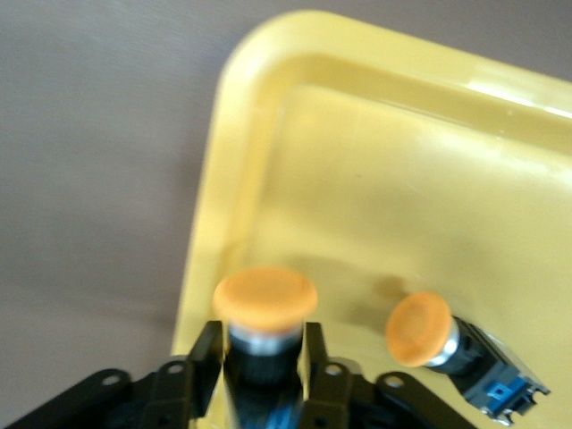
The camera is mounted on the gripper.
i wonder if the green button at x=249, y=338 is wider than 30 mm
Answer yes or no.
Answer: Green button not found
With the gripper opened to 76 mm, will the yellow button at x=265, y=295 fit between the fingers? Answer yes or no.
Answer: Yes
